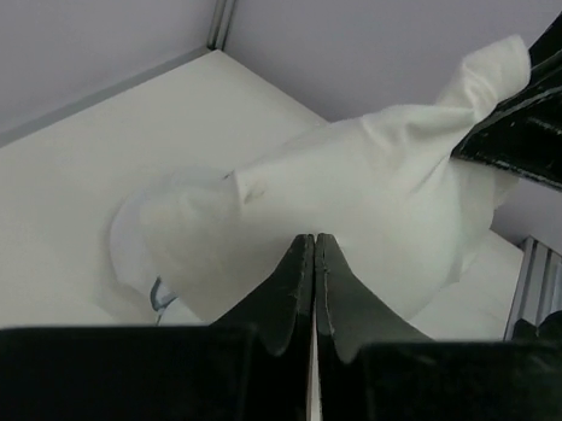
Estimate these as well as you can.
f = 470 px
How far is the fabric near (373, 180) displaced sideways from the gripper fingers (centimeters)? Tell me briefly.
Just about 2.1 centimeters to the right.
Along the gripper's axis, how far is the fabric near (373, 180) ahead of the jaws (centimeters)? Tell me briefly.
Approx. 2.8 centimeters.
